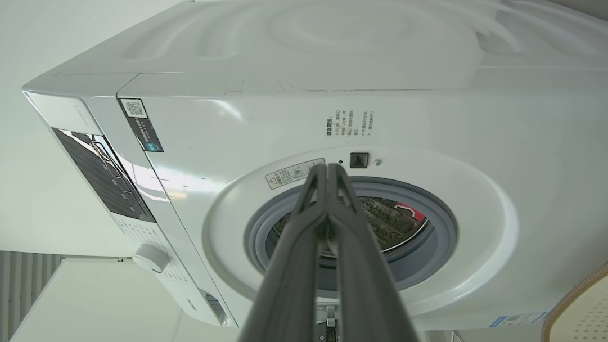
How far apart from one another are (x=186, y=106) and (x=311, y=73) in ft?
0.423

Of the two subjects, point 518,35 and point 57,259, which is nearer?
point 518,35

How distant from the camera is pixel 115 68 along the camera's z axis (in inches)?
12.51

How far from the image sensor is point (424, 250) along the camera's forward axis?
52.0 centimetres

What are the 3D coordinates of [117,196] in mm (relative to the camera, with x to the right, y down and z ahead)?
(-252, 34, 393)

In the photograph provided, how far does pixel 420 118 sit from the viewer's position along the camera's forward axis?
267 millimetres

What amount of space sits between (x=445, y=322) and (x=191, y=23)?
2.589 ft

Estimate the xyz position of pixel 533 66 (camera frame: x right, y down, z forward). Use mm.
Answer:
(255, -117, 281)

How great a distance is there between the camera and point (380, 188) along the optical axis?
36.0cm

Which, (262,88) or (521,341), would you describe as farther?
(521,341)

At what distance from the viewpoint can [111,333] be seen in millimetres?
1117

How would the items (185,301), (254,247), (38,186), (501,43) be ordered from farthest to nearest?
(38,186)
(185,301)
(254,247)
(501,43)

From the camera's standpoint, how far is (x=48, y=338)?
1122mm

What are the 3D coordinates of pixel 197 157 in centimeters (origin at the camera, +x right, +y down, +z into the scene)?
(-11.9, -1.6, 32.0)

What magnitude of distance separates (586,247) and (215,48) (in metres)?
0.637

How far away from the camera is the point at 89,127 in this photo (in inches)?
12.16

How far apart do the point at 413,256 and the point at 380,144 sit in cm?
35.2

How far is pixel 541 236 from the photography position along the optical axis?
0.387 metres

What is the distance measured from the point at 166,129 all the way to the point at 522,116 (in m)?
0.365

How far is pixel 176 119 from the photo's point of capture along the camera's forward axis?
11.33 inches

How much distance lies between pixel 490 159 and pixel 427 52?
0.488 ft

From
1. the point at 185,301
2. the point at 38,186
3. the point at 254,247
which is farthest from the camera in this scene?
the point at 38,186

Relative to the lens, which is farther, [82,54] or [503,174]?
[82,54]
